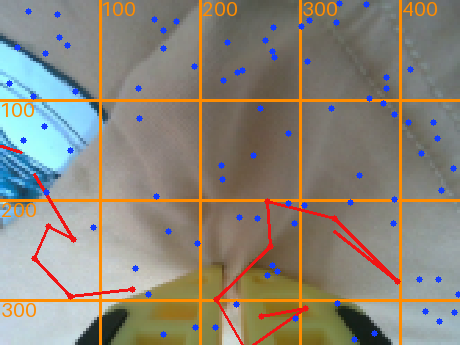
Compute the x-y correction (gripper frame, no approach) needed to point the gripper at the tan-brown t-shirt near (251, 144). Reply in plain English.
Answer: That's 0.2 inches to the right and 2.0 inches up.
